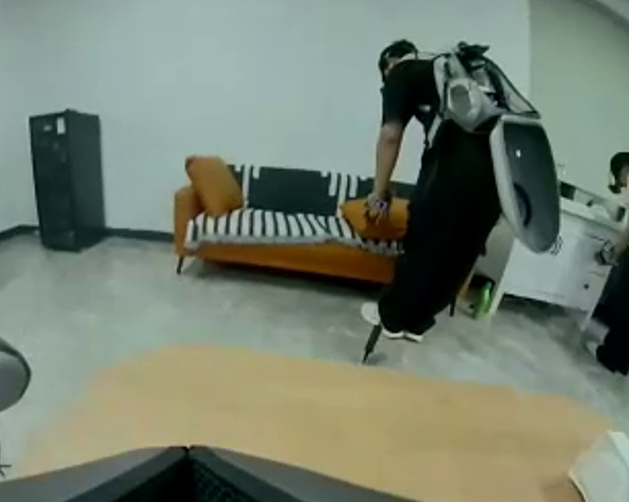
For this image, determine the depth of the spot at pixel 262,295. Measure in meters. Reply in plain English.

Around 1.68 metres.

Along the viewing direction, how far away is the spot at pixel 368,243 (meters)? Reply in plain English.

Maybe 1.68 metres.

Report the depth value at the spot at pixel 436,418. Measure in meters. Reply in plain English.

0.45 metres.

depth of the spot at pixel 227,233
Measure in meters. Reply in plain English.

Approximately 1.60 metres.

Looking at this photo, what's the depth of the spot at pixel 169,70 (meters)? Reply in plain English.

It's 1.93 metres away.

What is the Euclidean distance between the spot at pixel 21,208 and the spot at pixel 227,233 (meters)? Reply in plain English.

The distance is about 2.17 metres.

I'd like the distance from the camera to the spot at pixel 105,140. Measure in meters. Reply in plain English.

About 2.01 metres.

